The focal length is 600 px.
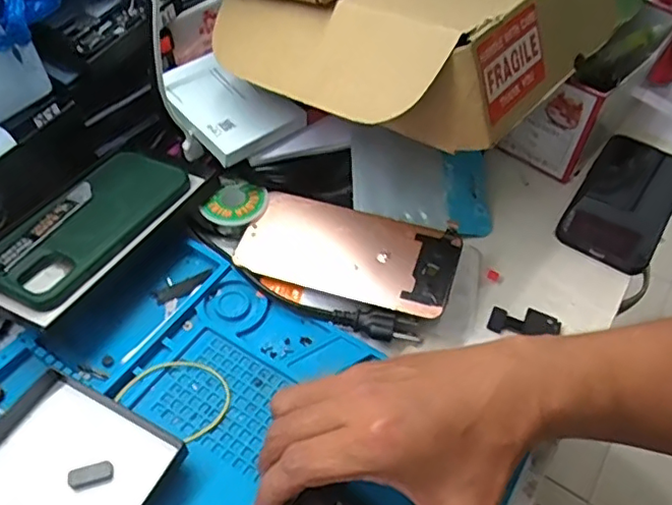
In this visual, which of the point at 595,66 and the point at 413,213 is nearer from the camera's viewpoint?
the point at 413,213

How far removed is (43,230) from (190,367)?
144 millimetres

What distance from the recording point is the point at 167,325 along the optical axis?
42.0 cm

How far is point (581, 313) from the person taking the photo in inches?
17.39

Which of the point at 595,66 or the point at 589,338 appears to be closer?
the point at 589,338

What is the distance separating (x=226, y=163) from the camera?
17.44 inches

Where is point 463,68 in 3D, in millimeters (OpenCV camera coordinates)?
(75, -108, 349)

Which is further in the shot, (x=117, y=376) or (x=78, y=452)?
(x=117, y=376)

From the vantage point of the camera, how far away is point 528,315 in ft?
1.427

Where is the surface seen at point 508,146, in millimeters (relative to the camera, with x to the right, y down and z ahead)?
(158, -97, 542)

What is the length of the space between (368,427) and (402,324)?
131 mm

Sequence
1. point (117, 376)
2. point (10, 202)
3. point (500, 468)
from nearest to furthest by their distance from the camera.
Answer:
1. point (500, 468)
2. point (117, 376)
3. point (10, 202)

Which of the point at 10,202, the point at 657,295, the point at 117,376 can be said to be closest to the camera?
the point at 117,376

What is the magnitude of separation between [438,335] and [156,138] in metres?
0.283

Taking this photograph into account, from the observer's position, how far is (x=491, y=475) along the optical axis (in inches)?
11.82

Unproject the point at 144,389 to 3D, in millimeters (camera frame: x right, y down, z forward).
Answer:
(-124, 89, 390)

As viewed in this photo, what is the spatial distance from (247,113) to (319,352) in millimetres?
195

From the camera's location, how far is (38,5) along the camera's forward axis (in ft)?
1.274

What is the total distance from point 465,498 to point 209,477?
0.501 feet

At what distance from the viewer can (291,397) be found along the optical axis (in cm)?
33.0

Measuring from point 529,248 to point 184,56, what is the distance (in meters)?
0.385

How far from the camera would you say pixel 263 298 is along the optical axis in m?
0.434

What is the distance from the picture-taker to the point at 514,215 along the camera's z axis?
0.500 metres
